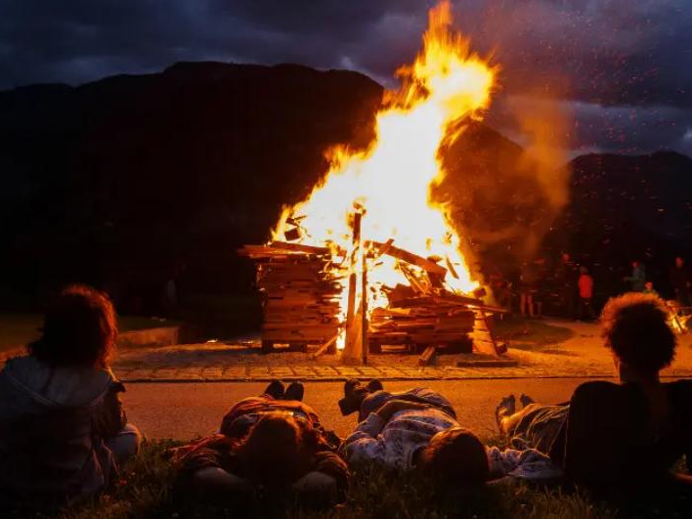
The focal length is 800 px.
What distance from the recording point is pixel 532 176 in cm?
4403

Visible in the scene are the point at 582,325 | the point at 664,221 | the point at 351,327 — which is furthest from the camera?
the point at 664,221

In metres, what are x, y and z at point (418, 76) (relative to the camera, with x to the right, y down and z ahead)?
(1.34, -3.37, 14.63)

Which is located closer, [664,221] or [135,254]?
[135,254]

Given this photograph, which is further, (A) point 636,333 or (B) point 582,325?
(B) point 582,325

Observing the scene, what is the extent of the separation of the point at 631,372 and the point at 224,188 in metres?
53.9

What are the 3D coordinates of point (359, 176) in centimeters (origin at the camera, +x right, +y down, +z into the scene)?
(24, -153, 1467)

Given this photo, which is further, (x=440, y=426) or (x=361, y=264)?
(x=361, y=264)

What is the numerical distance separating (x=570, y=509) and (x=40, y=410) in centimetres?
277

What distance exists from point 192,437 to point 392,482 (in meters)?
2.28

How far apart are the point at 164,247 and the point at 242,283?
494 centimetres

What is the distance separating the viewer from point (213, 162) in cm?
5987

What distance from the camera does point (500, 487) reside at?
450 cm

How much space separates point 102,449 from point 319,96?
70.2 m

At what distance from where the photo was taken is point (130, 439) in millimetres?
4816

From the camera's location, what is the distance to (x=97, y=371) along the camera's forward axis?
13.8ft

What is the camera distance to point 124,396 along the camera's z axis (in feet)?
27.5

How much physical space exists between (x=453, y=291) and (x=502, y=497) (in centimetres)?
960

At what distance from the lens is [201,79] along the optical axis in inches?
2859

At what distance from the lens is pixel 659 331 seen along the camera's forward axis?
4.27 meters

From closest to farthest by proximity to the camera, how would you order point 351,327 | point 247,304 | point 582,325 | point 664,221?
point 351,327, point 582,325, point 247,304, point 664,221

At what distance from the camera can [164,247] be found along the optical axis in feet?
146

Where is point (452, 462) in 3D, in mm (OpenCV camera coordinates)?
(566, 1086, 4238)
